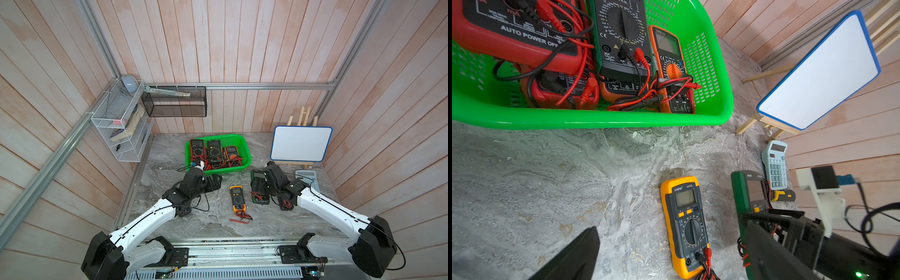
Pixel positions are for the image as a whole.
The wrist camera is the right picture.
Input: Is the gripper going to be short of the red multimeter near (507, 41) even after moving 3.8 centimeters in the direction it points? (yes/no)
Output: Yes
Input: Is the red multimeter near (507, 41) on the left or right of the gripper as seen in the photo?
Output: Left
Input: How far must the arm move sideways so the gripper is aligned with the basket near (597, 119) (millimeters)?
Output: Left 71 millimeters
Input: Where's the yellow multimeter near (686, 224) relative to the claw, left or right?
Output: Right
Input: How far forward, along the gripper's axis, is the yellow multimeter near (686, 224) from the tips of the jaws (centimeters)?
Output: Roughly 10.6 centimeters
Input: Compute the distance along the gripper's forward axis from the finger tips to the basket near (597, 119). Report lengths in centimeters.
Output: Roughly 8.1 centimeters
